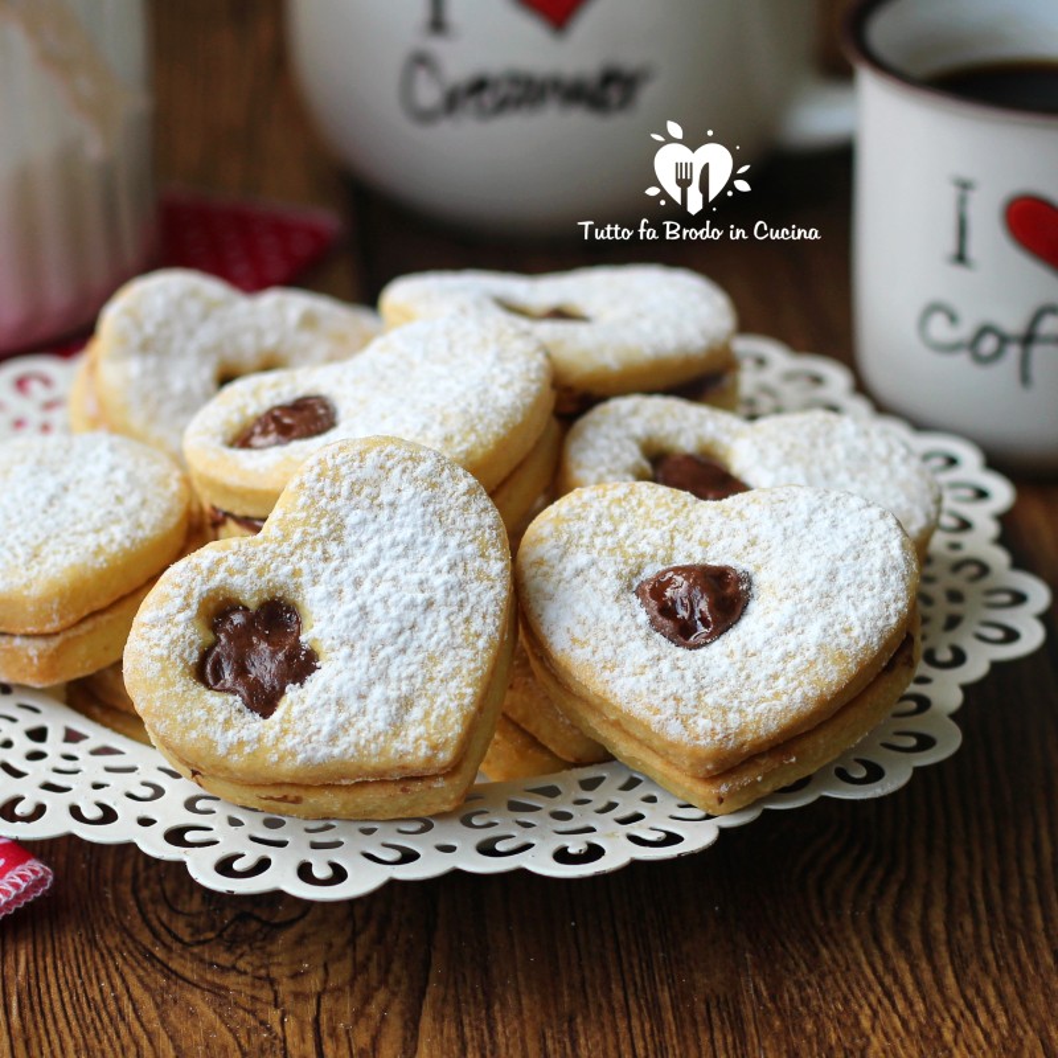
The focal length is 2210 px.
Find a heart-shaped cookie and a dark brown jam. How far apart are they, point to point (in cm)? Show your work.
Heart-shaped cookie: at (720, 630), depth: about 34.2 cm
Dark brown jam: at (258, 655), depth: about 33.8 cm
Offset in the image plane: about 7.1 cm
Depth offset = 34.2 - 33.8 = 0.4 cm
Total distance = sqrt(offset in the image plane^2 + depth offset^2) = sqrt(7.1^2 + 0.4^2) = 7.1 cm
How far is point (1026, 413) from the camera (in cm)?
41.9
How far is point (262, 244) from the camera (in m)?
0.499
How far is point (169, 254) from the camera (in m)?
0.497
